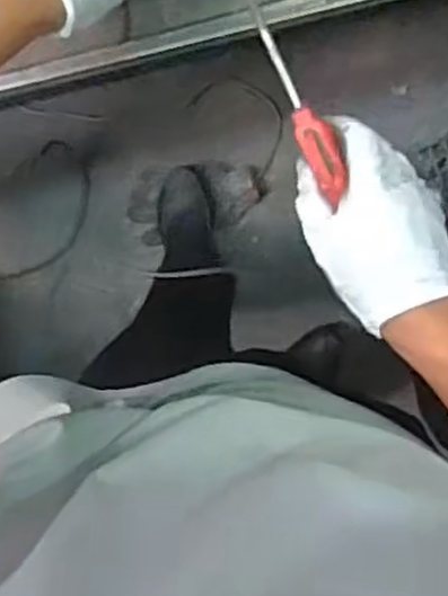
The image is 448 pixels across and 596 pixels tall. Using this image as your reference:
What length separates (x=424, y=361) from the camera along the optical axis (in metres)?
0.469

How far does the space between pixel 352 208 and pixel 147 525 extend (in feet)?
0.775

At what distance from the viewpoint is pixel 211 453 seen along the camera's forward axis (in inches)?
15.56

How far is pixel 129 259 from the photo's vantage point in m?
1.361

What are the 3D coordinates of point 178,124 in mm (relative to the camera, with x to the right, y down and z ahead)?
(-75, -289, 1309)

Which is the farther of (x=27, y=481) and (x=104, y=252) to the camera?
(x=104, y=252)

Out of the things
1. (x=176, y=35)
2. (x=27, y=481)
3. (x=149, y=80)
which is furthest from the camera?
(x=149, y=80)

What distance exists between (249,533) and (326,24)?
46.23 inches

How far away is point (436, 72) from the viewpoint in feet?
4.417

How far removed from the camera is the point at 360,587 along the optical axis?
29.0 centimetres

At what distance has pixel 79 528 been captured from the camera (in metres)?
0.308

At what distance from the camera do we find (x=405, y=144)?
4.456 ft

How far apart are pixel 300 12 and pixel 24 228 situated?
900mm

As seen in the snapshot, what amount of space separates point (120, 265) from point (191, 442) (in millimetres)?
982

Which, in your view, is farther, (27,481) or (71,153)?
(71,153)

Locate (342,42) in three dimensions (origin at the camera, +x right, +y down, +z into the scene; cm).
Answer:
(20.3, -43.9, 134.4)

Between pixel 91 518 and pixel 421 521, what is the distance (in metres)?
0.141

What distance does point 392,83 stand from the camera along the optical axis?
4.425 ft

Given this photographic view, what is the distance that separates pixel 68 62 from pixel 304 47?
2.869ft

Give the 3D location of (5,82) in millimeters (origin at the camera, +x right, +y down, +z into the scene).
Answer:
(-155, -152, 553)

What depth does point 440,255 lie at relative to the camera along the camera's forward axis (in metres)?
0.486

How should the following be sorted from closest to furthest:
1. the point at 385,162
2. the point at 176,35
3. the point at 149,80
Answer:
the point at 385,162, the point at 176,35, the point at 149,80

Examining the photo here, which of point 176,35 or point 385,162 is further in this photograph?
point 176,35
